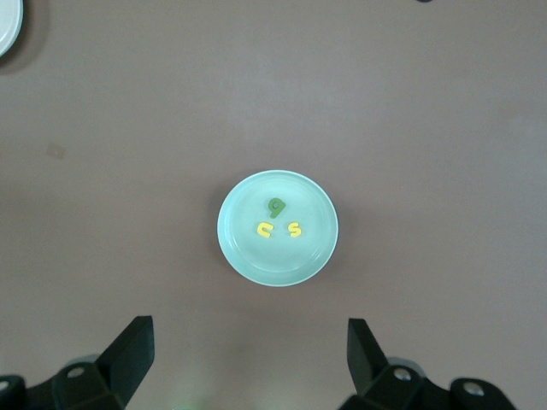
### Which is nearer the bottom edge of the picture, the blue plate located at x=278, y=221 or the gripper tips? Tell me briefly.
The gripper tips are nearer the bottom of the picture than the blue plate located at x=278, y=221.

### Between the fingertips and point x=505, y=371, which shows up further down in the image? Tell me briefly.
In the image, point x=505, y=371 appears further down.

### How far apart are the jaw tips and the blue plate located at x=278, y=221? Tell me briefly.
Approximately 0.403 m.

